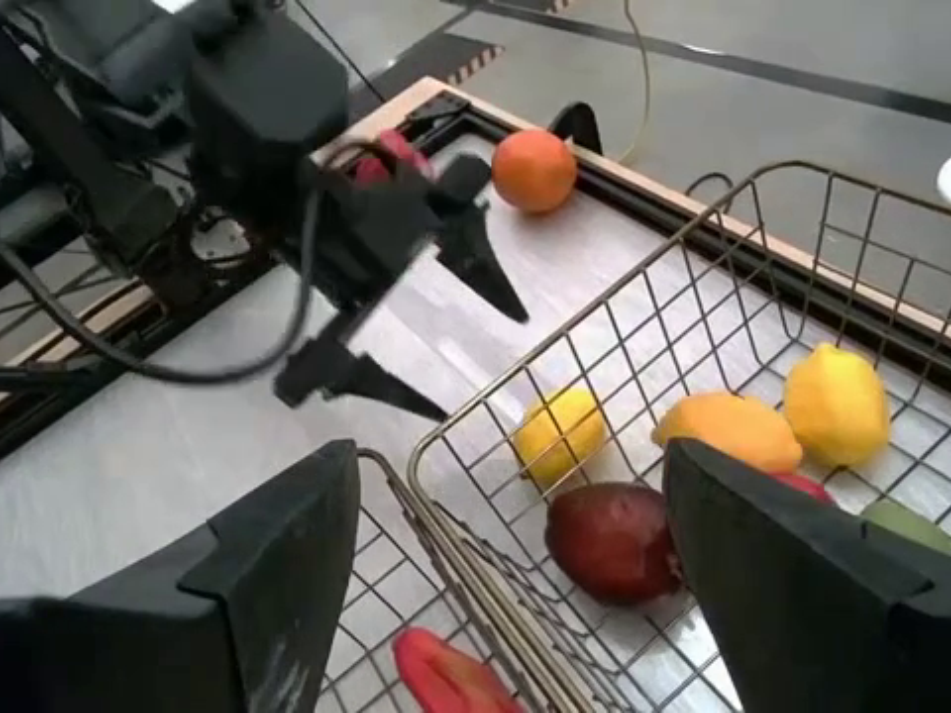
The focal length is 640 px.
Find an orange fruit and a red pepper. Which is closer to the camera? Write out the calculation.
Orange fruit: at (533, 161), depth ≈ 57.5 cm
Red pepper: at (454, 684), depth ≈ 34.8 cm
Depths: 34.8 < 57.5
Answer: red pepper
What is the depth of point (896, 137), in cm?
179.5
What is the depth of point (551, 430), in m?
0.405
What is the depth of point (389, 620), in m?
0.414
